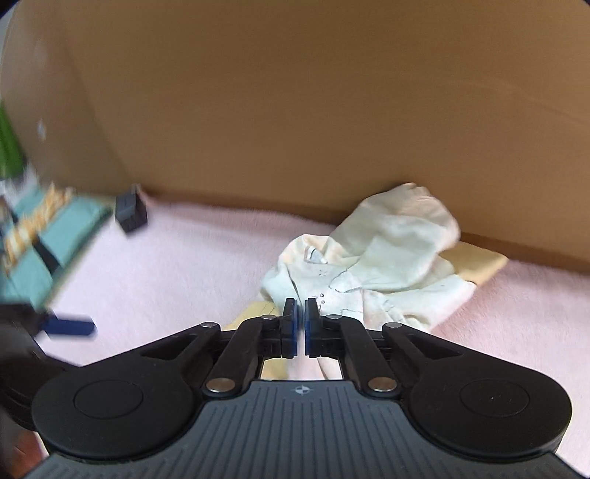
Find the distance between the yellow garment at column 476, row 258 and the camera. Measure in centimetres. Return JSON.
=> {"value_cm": 19.5}
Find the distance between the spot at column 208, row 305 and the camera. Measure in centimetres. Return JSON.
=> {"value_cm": 25.2}
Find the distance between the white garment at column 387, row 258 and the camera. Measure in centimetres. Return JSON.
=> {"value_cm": 19.6}
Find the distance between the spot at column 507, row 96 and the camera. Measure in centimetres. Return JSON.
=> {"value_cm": 11.7}
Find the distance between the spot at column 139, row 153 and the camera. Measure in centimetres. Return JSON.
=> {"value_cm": 31.2}
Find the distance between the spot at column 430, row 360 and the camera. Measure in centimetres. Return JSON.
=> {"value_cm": 6.3}
